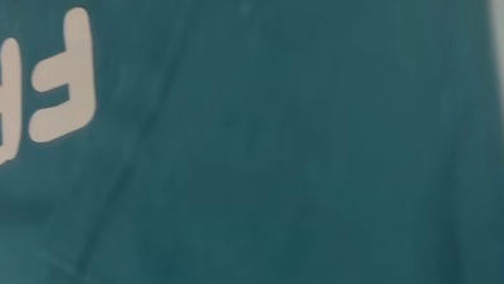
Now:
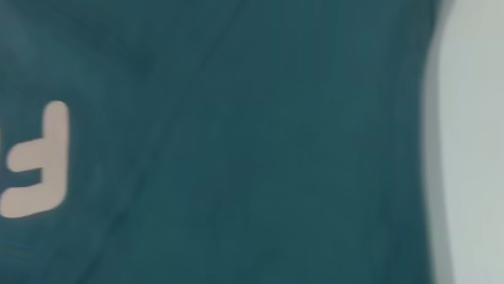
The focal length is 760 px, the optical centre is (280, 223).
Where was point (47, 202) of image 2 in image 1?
[77, 121]
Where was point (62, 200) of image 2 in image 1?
[92, 116]
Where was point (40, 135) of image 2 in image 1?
[63, 48]
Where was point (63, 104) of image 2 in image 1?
[82, 11]
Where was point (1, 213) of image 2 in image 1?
[32, 138]
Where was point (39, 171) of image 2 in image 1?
[65, 88]
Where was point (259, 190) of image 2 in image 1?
[304, 74]
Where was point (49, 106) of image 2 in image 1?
[68, 14]
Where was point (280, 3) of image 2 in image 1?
out of view
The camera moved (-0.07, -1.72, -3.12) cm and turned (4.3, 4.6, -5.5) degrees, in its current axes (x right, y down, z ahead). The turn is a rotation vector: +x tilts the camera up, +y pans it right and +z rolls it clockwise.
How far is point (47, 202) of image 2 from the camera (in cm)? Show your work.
Same point in image 1: (77, 121)
Lens distortion: small
With the camera's turn undone = (77, 121) rotated by (-4.3, -4.6, 5.5) degrees = (20, 155)
Disparity in y = 155 − 202 = -47 px
Pixels from centre = 155 − 223 = -68 px
Depth = (focal length × move down − pixels from centre × move ahead) ÷ disparity = (760 × (-1.72) − (-68) × (-3.12)) ÷ (-47) = (-1307.2 − 212.16) ÷ (-47) = -1519.36 ÷ (-47) = 32.3 cm
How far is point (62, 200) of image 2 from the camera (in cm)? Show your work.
Same point in image 1: (92, 116)
Lens distortion: small
With the camera's turn undone = (92, 116) rotated by (-4.3, -4.6, 5.5) degrees = (36, 151)
Disparity in y = 151 − 200 = -49 px
Pixels from centre = 151 − 223 = -72 px
Depth = (focal length × move down − pixels from centre × move ahead) ÷ disparity = (760 × (-1.72) − (-72) × (-3.12)) ÷ (-49) = (-1307.2 − 224.64) ÷ (-49) = -1531.84 ÷ (-49) = 31.3 cm
